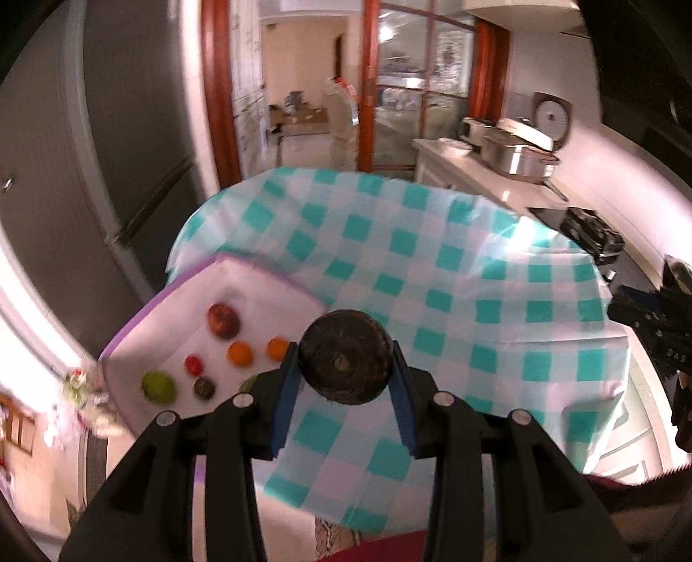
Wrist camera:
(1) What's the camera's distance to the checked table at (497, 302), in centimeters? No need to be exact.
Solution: 50 centimeters.
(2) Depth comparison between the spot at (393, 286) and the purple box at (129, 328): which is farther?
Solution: The spot at (393, 286).
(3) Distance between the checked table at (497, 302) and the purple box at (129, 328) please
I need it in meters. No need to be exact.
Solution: 0.69 meters.
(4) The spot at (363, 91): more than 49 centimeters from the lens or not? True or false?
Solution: True.
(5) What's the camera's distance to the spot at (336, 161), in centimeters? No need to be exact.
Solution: 243 centimeters.
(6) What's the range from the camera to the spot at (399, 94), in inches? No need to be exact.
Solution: 45 inches.
